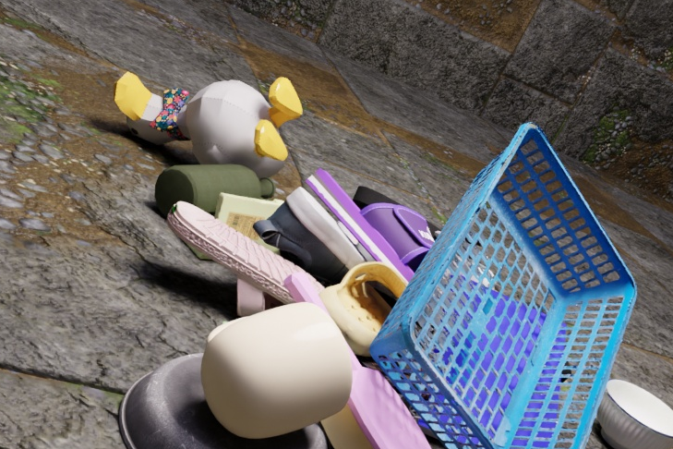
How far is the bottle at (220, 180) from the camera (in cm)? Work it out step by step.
Edges: (154, 192), (274, 185)
Physical size parallel to the image plane ~ 16.1 cm
Size in the image = sqrt((274 - 154)**2 + (192 - 185)**2) = 120 px
Focal length ~ 850 px
Distance = focal length * physical size / size in the image = 850 * 16.1 / 120 = 114.0 cm
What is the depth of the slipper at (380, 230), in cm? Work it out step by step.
Edges: (304, 182), (429, 249)
Physical size parallel to the image plane ~ 18.6 cm
Size in the image = sqrt((429 - 304)**2 + (249 - 182)**2) = 142 px
Distance = focal length * physical size / size in the image = 850 * 18.6 / 142 = 111.3 cm
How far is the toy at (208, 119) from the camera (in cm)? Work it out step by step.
Edges: (114, 100), (302, 106)
Physical size parallel to the image plane ~ 27.7 cm
Size in the image = sqrt((302 - 114)**2 + (106 - 100)**2) = 188 px
Distance = focal length * physical size / size in the image = 850 * 27.7 / 188 = 125.2 cm
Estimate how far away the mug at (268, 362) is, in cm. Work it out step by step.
Edges: (201, 370), (352, 370)
Physical size parallel to the image plane ~ 12.2 cm
Size in the image = 352 - 201 = 151 px
Distance = focal length * physical size / size in the image = 850 * 12.2 / 151 = 68.7 cm
